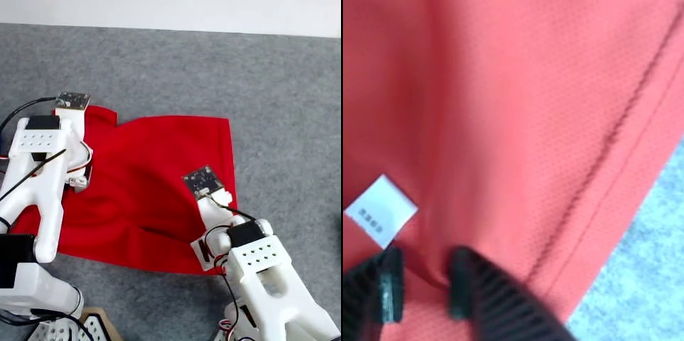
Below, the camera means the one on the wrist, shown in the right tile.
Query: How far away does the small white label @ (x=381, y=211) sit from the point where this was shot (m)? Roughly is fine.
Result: 0.12 m
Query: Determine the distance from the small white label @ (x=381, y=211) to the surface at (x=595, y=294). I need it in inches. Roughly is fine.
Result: 3 in
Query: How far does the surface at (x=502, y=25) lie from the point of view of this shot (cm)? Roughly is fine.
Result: 12 cm
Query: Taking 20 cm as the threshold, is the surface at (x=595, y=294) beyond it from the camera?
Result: no
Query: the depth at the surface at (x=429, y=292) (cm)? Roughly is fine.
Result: 12 cm
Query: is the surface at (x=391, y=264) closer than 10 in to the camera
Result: yes
